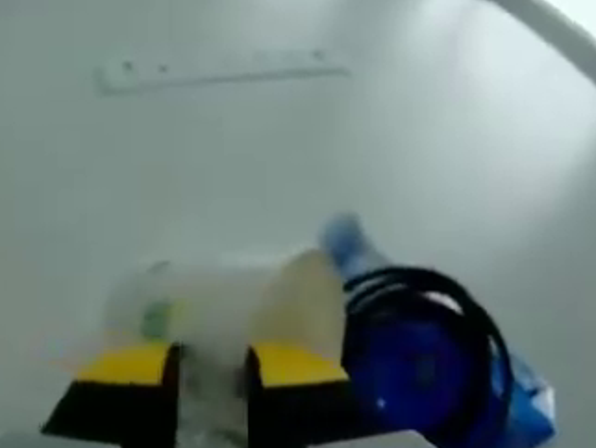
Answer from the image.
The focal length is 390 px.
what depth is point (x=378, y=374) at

~17.5 cm

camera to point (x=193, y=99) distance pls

~31.9 cm

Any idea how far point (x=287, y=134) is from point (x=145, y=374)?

~26.3 cm

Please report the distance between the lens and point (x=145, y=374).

~9.1 cm

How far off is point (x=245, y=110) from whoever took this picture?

~33.0 cm

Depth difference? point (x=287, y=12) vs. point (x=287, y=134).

~19.6 cm

